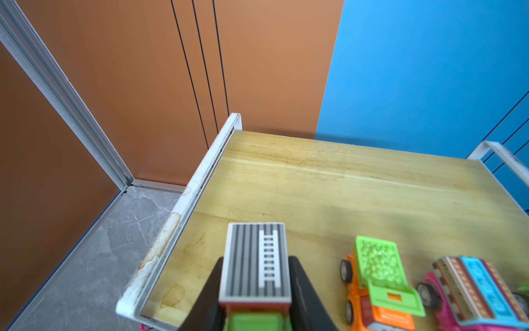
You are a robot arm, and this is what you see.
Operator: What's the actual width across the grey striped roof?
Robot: 25 millimetres
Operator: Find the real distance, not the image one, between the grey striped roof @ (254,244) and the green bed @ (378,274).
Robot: 82 millimetres
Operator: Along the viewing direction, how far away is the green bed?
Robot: 107 millimetres
